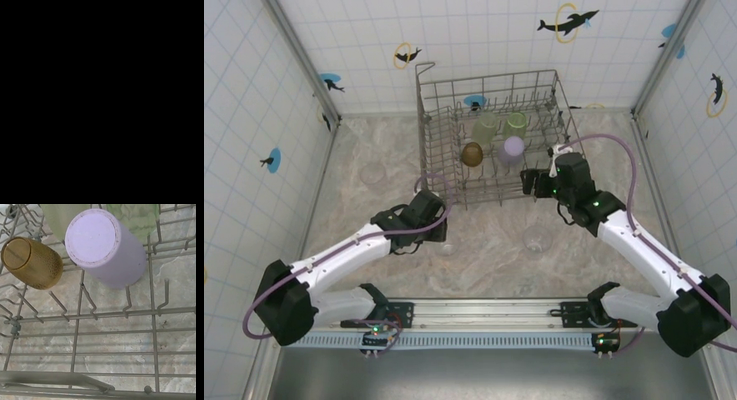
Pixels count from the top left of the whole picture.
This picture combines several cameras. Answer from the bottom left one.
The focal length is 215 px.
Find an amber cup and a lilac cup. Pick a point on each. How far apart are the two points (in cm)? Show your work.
Amber cup: pixel (30, 262), depth ≈ 29.5 cm
Lilac cup: pixel (104, 246), depth ≈ 20.9 cm
Difference in the image plane ≈ 9.8 cm
Depth difference = 29.5 − 20.9 = 8.6 cm
Total distance = √(difference in the image plane² + depth difference²) = √(9.8² + 8.6²) = 13.0 cm
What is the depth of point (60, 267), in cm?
35.0
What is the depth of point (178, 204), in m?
0.403
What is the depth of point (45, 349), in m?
0.347
